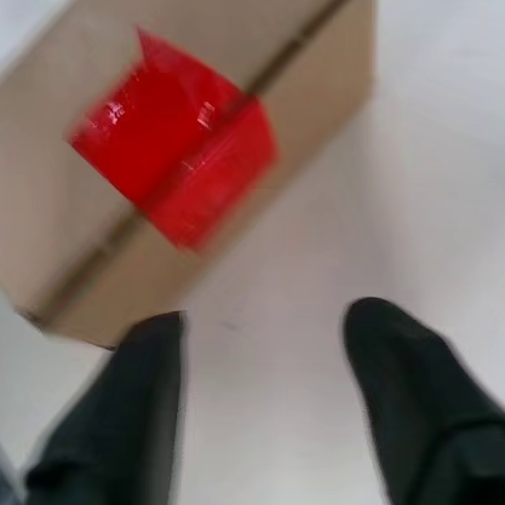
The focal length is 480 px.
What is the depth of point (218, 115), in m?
0.138
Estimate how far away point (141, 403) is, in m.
0.065
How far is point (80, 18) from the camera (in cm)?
16.9
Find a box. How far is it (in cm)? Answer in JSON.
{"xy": [79, 262], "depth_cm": 14.0}
